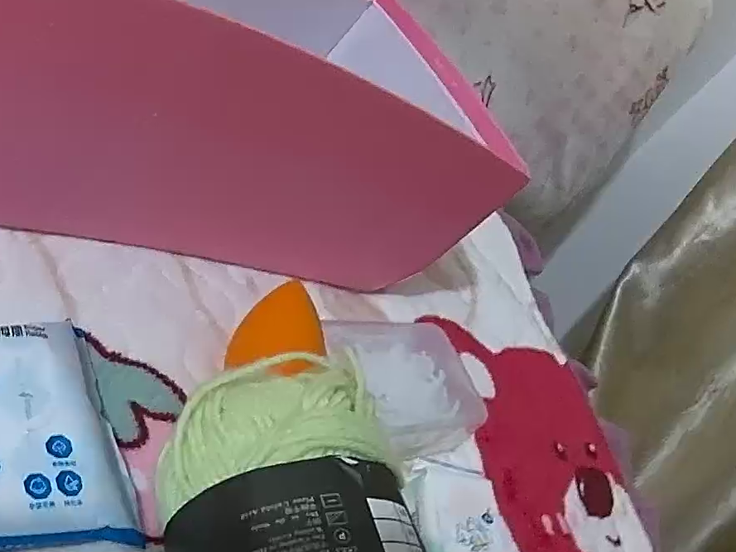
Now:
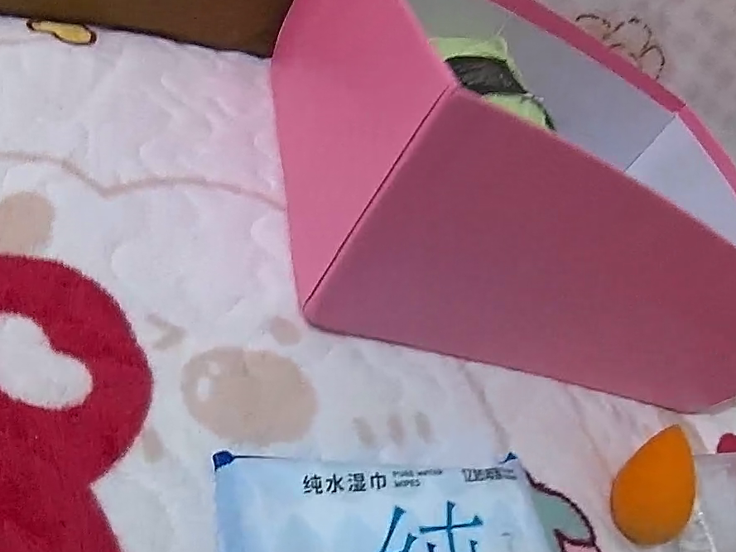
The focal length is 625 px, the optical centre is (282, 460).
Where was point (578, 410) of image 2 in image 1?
[191, 282]
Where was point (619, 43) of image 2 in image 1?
out of view
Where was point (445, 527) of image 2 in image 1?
out of view
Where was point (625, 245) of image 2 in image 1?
[166, 70]
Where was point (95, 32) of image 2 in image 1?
out of view
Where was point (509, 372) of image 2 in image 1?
[98, 244]
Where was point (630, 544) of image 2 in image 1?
hidden
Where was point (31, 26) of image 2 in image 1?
out of view
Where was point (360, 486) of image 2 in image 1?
out of view
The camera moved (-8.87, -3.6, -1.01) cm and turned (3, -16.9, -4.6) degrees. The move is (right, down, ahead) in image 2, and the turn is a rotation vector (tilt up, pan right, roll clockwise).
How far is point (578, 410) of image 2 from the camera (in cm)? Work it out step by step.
Match in image 1: (191, 282)
Lens distortion: too large to triangulate
Depth ≈ 25.0 cm
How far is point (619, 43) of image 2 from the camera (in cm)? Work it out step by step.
Match in image 1: out of view, so can't triangulate
Depth ≈ 27.3 cm
